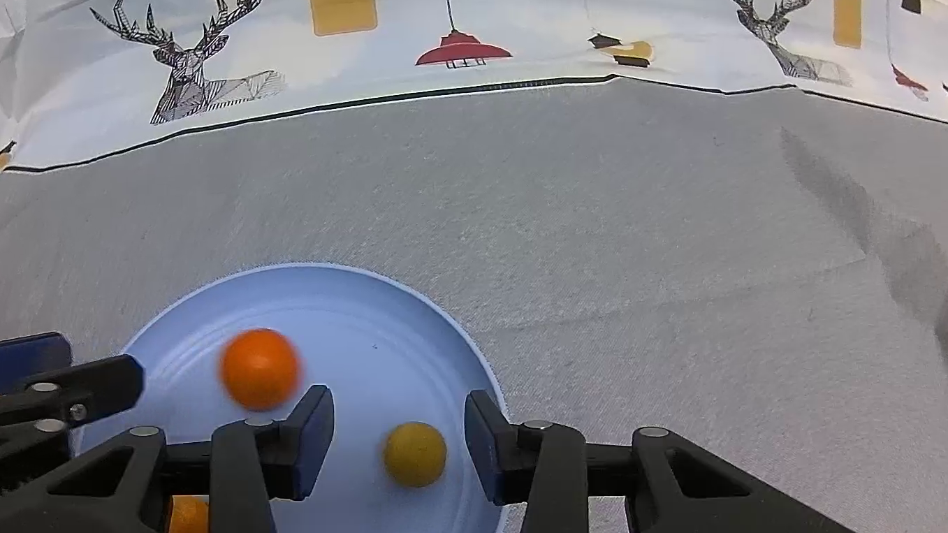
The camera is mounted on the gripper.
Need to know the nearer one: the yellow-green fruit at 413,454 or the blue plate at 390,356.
The yellow-green fruit is closest.
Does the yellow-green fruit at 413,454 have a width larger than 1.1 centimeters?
Yes
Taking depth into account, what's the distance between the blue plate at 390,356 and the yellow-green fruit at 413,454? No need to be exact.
roughly 2 inches
